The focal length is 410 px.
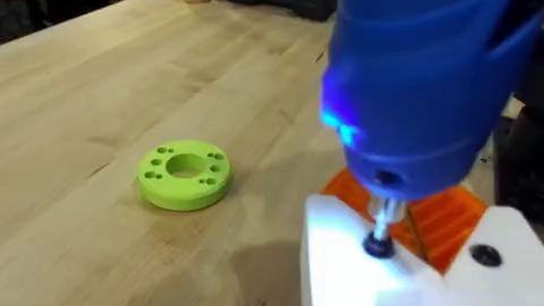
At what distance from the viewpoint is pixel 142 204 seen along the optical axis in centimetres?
38.5

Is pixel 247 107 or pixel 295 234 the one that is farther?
pixel 247 107

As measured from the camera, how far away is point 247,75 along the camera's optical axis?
2.012 ft

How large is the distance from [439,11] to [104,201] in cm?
35.6

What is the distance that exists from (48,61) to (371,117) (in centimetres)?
60.2

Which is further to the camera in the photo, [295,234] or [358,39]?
[295,234]

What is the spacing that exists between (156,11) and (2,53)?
0.284 meters

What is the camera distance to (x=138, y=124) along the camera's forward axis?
1.598 ft

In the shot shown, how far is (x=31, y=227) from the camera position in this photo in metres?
0.354

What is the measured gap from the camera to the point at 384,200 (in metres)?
0.140

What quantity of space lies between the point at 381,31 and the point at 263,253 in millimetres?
275

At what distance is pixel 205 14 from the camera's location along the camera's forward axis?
80.5 centimetres

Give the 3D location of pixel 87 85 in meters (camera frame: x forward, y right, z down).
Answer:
(0.550, -0.242, -0.089)

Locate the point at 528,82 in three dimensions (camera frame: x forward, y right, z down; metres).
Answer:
(0.407, 0.260, -0.072)

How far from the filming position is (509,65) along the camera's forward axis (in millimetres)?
103

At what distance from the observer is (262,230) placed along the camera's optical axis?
1.215 ft

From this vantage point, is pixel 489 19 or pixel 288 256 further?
pixel 288 256
